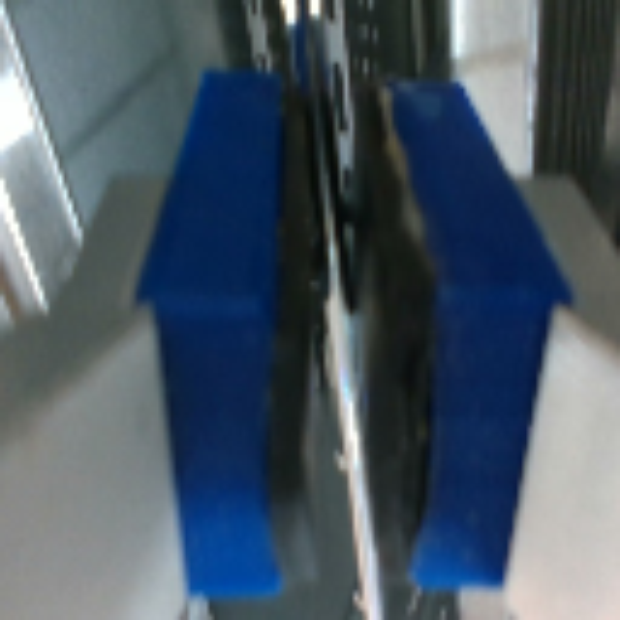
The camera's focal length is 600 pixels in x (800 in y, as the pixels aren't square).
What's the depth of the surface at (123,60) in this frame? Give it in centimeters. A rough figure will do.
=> 14 centimeters
